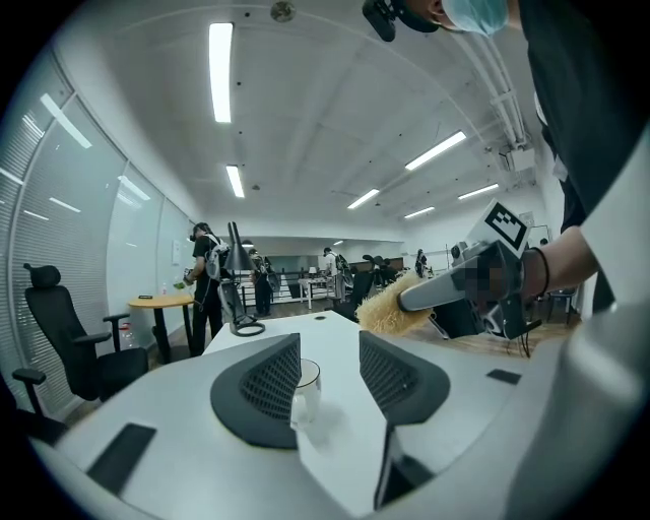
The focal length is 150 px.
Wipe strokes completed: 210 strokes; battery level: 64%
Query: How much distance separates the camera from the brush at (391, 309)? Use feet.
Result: Approx. 0.5 ft.
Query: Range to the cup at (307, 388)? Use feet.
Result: Approx. 0.6 ft.
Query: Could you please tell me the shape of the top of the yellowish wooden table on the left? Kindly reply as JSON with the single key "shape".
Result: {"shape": "round"}
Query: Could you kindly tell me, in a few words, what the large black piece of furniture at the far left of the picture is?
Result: A black office chair
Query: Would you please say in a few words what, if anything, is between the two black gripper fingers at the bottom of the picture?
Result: A white cup
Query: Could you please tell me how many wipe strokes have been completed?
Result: 210 wipe strokes have been completed.
